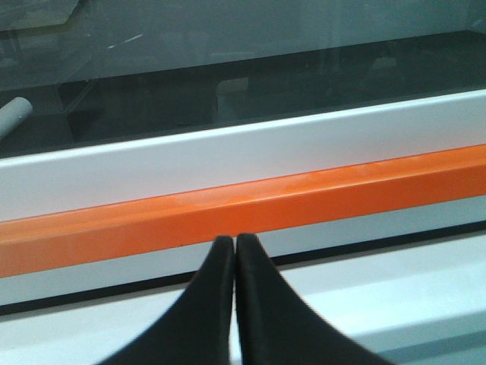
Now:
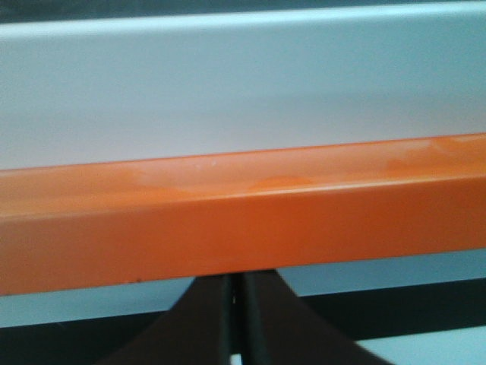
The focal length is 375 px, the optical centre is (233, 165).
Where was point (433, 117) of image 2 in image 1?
[321, 128]
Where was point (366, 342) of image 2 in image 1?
[316, 266]
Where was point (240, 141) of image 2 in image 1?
[227, 147]
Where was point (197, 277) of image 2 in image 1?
on the gripper
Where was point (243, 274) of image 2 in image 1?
on the gripper
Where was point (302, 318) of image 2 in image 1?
on the gripper
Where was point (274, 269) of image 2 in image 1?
on the gripper
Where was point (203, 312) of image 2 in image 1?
on the gripper
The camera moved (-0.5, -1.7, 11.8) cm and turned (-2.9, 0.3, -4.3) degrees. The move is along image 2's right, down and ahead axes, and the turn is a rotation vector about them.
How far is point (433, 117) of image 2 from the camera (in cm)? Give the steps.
In image 1: (321, 128)
Lens distortion: small
With the camera's turn undone = (321, 128) rotated by (2.9, -0.3, 4.3) degrees = (323, 115)
Shift in x = 323 − 433 = -110 px
Pixels from centre = 323 − 233 = 90 px
Depth = (focal length × move right − pixels from centre × move ahead) / shift = (375 × (-0.5) − 90 × 11.8) / (-110) = (-187.5 − 1062) / (-110) = -1249.5 / (-110) = 11.4 cm
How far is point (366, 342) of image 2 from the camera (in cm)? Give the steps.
In image 1: (316, 266)
Lens distortion: small
With the camera's turn undone = (316, 266) rotated by (2.9, -0.3, 4.3) degrees = (306, 252)
Shift in y = 252 − 342 = -90 px
Pixels from centre = 252 − 165 = 87 px
Depth = (focal length × move down − pixels from centre × move ahead) / shift = (375 × (-1.7) − 87 × 11.8) / (-90) = (-637.5 − 1026.6) / (-90) = -1664.1 / (-90) = 18.5 cm
